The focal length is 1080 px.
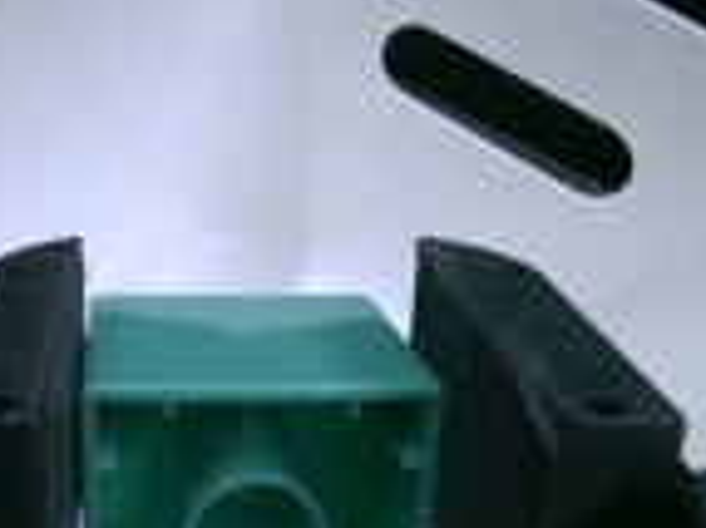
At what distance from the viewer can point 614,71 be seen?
31.4cm

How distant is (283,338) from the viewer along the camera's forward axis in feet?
0.325

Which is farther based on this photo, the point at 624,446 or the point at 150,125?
the point at 150,125

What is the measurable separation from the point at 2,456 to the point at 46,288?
2.3 cm

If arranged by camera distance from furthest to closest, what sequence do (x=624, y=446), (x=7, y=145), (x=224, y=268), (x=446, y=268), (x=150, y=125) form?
(x=224, y=268) → (x=150, y=125) → (x=7, y=145) → (x=446, y=268) → (x=624, y=446)

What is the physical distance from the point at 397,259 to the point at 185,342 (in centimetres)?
28.2

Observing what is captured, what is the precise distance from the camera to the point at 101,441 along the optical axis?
0.286 feet

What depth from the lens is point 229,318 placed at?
108 millimetres

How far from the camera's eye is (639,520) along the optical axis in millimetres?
78

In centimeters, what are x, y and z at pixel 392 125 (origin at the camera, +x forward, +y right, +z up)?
(35.2, 1.1, 4.4)

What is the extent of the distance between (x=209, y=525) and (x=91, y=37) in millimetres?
198

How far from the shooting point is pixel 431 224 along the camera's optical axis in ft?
1.190

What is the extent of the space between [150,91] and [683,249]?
0.522 feet

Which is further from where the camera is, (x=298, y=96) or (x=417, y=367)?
(x=298, y=96)

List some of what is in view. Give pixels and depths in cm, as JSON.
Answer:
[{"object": "green block", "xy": [259, 500], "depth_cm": 9.3}]

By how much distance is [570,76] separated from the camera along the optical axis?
320 mm

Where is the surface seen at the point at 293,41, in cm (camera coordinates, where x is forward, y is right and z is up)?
(34.3, -2.0, 7.0)

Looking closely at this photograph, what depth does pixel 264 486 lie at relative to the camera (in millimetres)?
94
